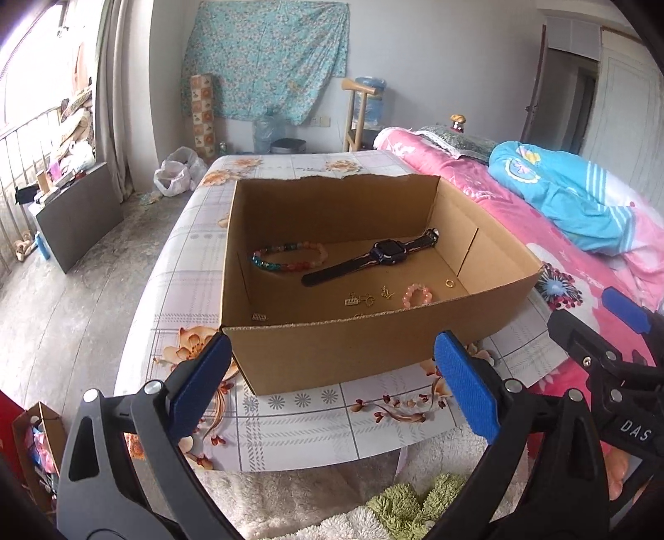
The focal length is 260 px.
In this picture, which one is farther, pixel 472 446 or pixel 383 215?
pixel 383 215

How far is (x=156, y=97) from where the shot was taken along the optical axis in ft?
3.71

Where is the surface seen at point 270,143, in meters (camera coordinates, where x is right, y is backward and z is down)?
(-0.502, -1.805, -0.950)

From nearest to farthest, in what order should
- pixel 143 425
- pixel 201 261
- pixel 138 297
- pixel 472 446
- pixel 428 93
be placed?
1. pixel 143 425
2. pixel 472 446
3. pixel 201 261
4. pixel 138 297
5. pixel 428 93

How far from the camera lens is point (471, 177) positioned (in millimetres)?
641

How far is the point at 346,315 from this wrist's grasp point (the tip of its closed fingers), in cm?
16.2

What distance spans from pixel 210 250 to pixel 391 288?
26.8cm

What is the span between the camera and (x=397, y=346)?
19.4cm

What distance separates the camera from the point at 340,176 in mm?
608

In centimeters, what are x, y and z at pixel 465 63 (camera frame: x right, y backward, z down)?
(123.7, -159.3, -189.0)

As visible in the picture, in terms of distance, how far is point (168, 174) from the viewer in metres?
1.36

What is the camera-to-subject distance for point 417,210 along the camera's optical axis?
1.268ft

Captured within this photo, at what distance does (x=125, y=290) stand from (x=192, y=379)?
3.747 ft

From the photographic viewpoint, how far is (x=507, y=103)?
6.090ft

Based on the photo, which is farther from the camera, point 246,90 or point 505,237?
point 246,90

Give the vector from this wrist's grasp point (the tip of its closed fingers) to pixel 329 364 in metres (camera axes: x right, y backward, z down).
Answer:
(-0.003, -0.056, 0.042)

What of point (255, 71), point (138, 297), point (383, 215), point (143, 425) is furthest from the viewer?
point (255, 71)

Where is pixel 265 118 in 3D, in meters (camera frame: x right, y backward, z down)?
(-0.535, -1.712, -1.143)

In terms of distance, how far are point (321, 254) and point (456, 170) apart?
54.0cm

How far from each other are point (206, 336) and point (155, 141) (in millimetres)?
1759

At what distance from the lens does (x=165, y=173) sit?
1.35m

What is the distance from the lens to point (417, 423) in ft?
0.65

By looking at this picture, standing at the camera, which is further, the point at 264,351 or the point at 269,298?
the point at 269,298

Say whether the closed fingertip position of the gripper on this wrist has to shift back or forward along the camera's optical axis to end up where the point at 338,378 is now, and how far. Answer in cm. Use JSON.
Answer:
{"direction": "forward", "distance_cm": 8.2}

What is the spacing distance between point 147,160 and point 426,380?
78.51 inches

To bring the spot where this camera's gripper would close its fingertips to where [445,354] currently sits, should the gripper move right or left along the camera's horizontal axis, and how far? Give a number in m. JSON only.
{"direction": "right", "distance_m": 0.049}

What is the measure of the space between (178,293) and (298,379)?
0.20 meters
